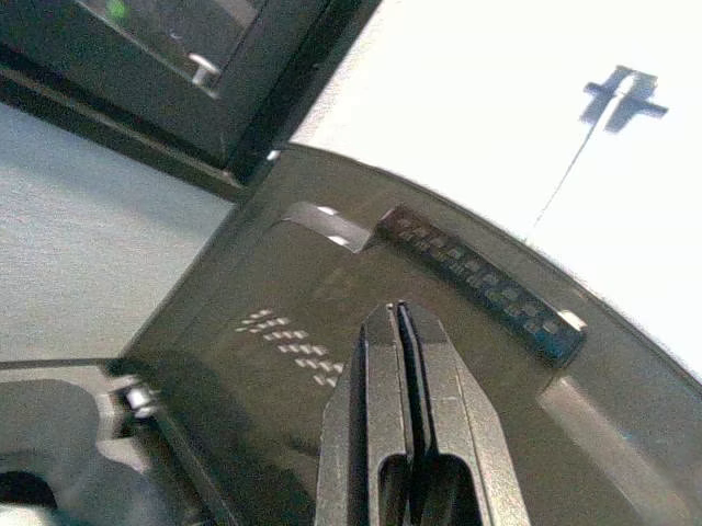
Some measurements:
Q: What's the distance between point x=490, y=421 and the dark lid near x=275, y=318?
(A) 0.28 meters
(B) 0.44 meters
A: A
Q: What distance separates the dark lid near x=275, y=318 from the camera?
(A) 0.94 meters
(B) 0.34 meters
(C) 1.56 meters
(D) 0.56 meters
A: B
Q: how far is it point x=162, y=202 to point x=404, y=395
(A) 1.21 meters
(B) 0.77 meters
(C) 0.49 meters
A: C
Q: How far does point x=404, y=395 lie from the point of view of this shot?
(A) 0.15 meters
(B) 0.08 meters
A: B
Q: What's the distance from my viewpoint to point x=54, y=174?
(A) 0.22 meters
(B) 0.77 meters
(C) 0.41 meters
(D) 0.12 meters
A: C
